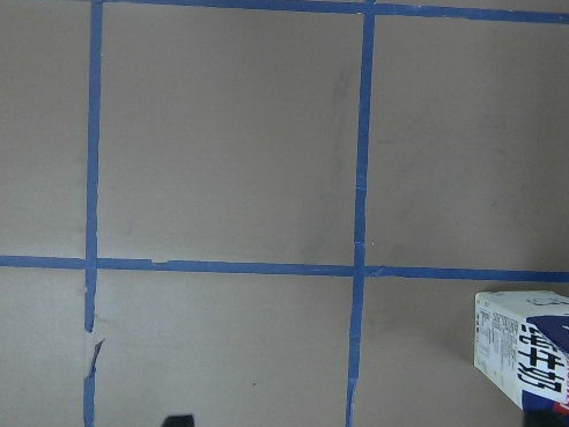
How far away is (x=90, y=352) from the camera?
0.503 metres

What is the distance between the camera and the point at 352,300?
0.497m

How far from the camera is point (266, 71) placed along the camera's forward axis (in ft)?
1.614

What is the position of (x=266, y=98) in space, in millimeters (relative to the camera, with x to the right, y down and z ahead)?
(-16, -104, 493)

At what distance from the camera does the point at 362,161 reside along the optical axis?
0.493m

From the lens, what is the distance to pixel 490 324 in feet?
1.483

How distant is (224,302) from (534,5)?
394 mm

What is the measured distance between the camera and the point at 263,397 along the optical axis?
19.76 inches

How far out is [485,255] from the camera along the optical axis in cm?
49.4

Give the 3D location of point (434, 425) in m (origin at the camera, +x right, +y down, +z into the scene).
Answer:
(0.142, 0.202, 0.500)

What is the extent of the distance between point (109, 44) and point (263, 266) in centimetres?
24.2

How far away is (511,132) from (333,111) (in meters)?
0.166

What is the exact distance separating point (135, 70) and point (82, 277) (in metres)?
0.194

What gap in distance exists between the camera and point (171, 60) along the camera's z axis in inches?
19.42

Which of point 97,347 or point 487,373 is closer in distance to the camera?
point 487,373

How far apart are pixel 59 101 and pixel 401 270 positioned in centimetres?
34.6

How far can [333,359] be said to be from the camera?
1.639 feet

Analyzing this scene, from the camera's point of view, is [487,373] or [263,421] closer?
[487,373]

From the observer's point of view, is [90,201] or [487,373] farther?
[90,201]

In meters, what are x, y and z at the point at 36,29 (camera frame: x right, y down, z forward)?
(-0.220, -0.163, 0.495)

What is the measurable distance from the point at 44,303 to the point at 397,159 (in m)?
0.349
